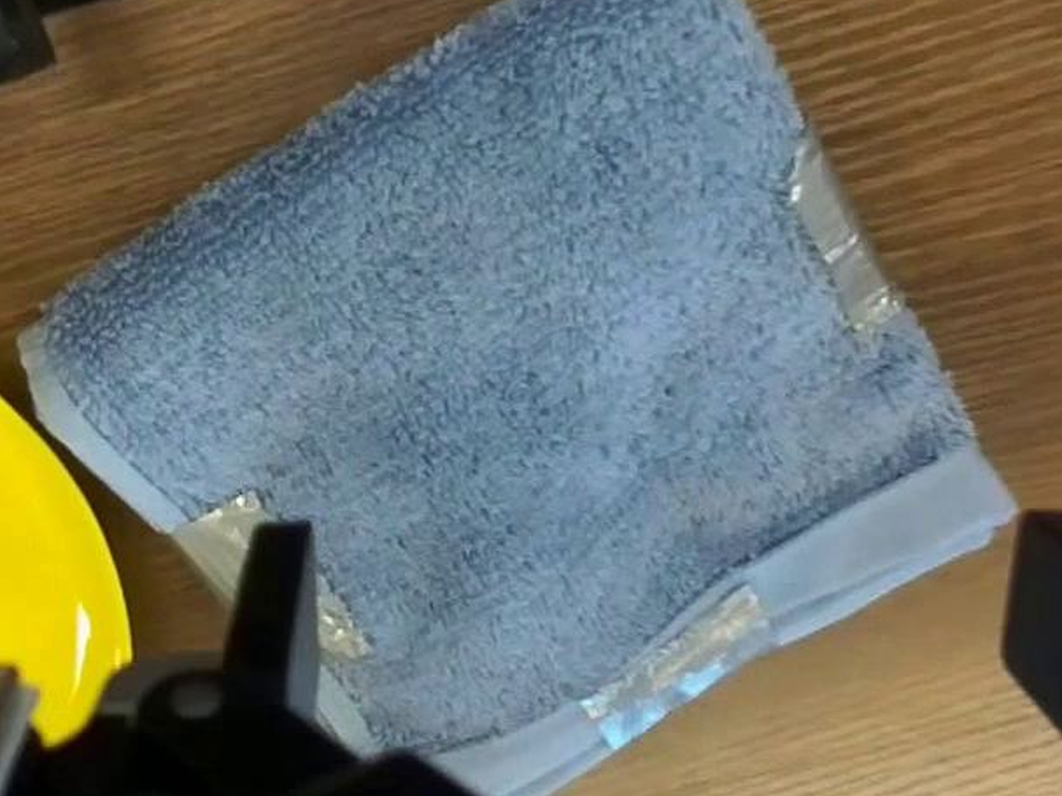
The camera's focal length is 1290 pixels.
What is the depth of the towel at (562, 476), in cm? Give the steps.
Physical size: about 15.0 cm
Edge pixels: (327, 110), (700, 691)
Size in pixels = sqrt((700 - 327)^2 + (691 - 110)^2) = 690 px
Distance = focal length * physical size / size in pixels = 1290 * 15.0 / 690 = 28.0 cm
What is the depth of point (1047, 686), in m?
0.153
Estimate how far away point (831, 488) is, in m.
0.278
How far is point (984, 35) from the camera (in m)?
0.276
